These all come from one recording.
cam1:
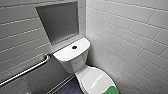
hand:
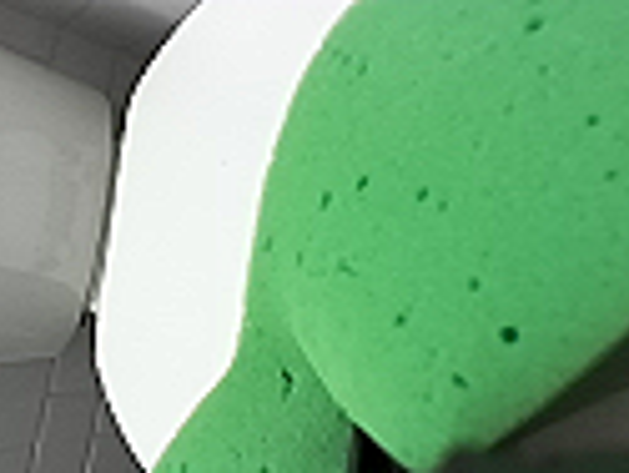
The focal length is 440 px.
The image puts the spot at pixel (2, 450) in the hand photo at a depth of 67 centimetres.
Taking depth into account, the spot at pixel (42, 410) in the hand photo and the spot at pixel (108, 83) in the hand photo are 51 centimetres apart.
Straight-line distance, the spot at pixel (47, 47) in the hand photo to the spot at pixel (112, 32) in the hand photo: 10 centimetres.
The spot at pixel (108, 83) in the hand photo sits 66 centimetres from the camera.
